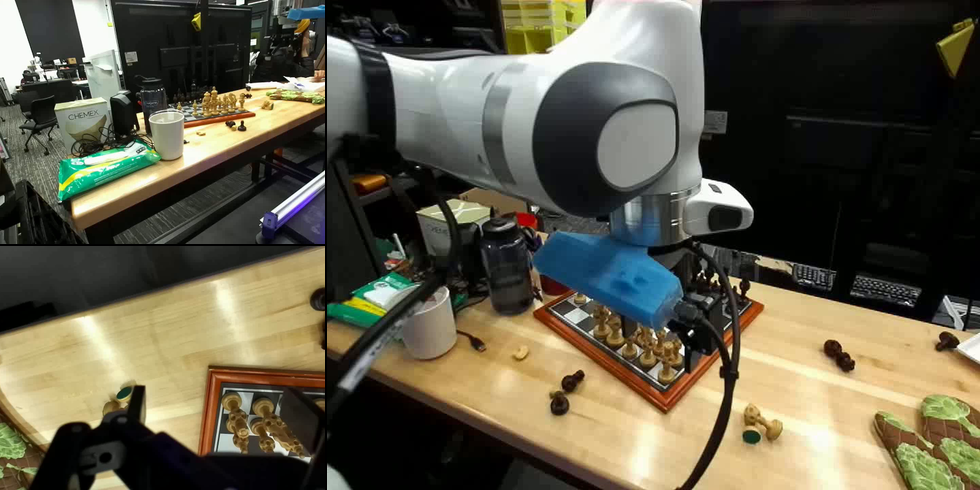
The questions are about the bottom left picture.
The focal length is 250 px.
Estimate how far from the lens the framed board at (208,408) is.
391 mm
Based on this photo, what's the distance between the desk at (168,351) and the framed board at (208,408)?
111 mm
What is the true 3D distance from the surface at (32,416) to the surface at (23,432)?
40 mm
How much further away from here is the surface at (25,439) than the desk at (168,351)?
72 mm
Depth of the surface at (23,432) minus depth of the surface at (301,362)?
78 mm
